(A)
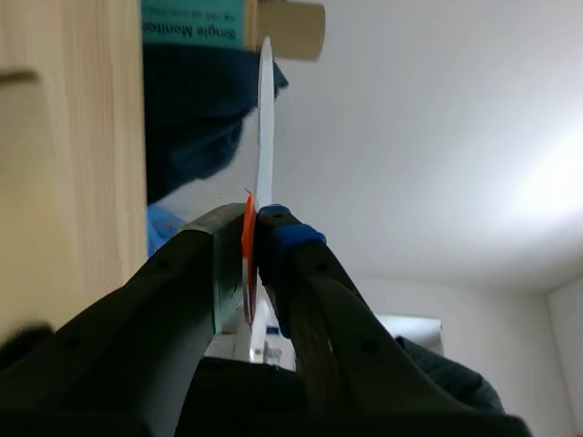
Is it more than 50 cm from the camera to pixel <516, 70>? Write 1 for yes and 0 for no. 1
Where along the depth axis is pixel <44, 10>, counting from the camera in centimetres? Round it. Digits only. 28
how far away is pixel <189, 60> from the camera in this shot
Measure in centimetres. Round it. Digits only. 49
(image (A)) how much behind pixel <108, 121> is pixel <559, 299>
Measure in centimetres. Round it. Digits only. 173
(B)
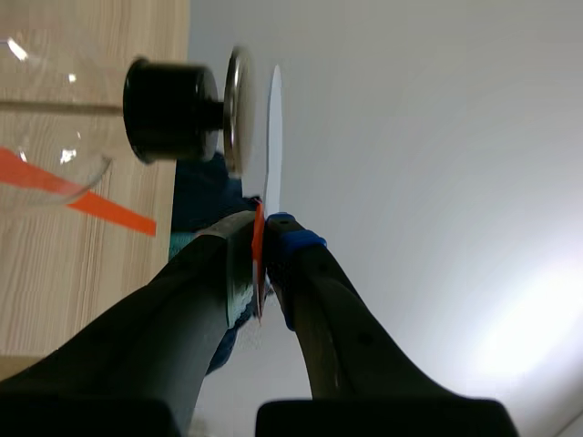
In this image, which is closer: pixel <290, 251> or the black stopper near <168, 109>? pixel <290, 251>
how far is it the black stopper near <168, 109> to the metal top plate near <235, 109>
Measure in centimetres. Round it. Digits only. 3
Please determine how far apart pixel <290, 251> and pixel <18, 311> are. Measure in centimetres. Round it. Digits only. 22
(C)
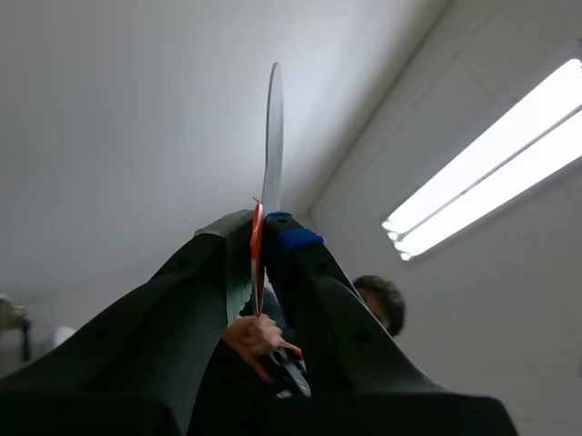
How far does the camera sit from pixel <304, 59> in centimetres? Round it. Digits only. 119
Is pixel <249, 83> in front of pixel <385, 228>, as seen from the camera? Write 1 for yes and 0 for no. 1
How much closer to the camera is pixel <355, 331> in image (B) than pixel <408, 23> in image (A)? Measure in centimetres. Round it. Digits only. 87
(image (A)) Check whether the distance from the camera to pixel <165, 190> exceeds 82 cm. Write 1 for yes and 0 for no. 0
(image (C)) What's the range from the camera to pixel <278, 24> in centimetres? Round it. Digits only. 103
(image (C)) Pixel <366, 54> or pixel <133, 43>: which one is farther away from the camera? pixel <366, 54>
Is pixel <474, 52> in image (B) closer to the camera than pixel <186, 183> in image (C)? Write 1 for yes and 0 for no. 1
